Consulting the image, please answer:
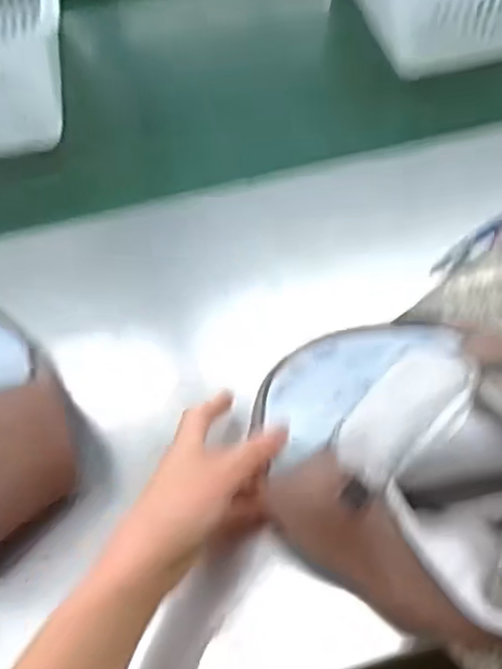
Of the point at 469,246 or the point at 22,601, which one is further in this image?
the point at 469,246

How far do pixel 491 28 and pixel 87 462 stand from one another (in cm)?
56.4

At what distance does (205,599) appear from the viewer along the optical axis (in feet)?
1.472

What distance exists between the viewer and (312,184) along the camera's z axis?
1.878 feet

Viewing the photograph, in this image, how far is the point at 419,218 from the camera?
0.553m

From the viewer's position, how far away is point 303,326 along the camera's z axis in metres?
0.540

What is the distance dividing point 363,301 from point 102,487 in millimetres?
242

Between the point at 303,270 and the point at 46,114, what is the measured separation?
333 millimetres

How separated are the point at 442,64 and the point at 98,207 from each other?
14.40 inches

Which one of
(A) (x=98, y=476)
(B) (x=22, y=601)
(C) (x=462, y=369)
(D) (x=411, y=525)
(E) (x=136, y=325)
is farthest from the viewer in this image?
(E) (x=136, y=325)

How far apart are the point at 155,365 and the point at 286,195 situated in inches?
6.84

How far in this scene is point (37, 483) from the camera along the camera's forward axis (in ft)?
1.461

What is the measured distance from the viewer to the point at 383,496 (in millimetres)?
349

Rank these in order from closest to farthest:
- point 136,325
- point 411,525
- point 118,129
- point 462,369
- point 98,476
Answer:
point 411,525 → point 462,369 → point 98,476 → point 136,325 → point 118,129

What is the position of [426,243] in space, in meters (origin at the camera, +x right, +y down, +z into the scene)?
(0.142, -0.071, 0.547)

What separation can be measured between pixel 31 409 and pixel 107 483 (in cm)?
6.9

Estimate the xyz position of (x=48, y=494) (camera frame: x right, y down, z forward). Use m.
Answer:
(-0.128, 0.105, 0.449)

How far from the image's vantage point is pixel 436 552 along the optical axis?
12.45 inches

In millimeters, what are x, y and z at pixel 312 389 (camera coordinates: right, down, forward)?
(42, 38, 456)

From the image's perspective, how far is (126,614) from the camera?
1.079 feet

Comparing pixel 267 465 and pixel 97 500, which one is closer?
pixel 267 465

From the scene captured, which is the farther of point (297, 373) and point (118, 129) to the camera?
point (118, 129)

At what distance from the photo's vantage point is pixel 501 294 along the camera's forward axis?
19.21 inches
